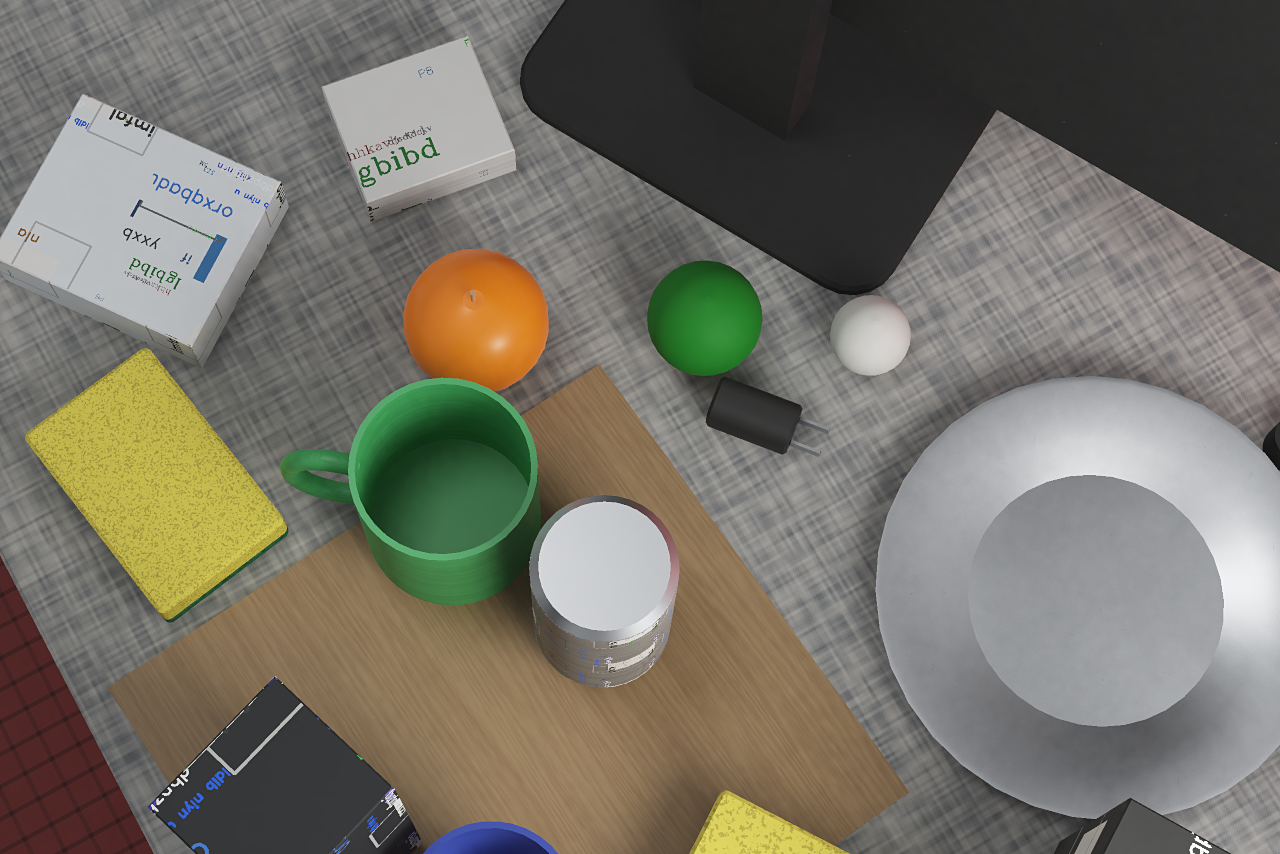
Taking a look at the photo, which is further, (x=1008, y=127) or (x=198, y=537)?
(x=1008, y=127)

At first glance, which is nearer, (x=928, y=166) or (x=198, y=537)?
(x=198, y=537)

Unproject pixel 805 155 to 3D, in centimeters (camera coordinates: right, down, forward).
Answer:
(8.4, -13.9, 125.9)

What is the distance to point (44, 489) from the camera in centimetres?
121.1

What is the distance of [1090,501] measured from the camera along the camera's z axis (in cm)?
121.7

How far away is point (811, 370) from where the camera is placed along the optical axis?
4.059 ft

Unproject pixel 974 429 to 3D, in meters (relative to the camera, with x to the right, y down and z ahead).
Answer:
(0.164, 0.001, 1.213)

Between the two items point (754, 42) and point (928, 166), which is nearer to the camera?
point (754, 42)

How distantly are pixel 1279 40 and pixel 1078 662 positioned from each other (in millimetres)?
351

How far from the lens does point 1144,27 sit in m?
1.02

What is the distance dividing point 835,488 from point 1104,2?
0.995 feet

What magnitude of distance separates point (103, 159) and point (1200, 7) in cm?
54.6

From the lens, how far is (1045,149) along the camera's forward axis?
4.178 feet

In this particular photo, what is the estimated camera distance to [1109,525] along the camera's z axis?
1.21 m

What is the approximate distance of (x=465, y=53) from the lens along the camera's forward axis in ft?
4.10

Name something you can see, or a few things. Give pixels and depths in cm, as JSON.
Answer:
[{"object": "sponge", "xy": [157, 484], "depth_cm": 118.7}, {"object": "box", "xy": [141, 230], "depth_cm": 121.2}]

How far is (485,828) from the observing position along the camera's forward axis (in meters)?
1.07

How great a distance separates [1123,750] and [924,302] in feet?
0.80
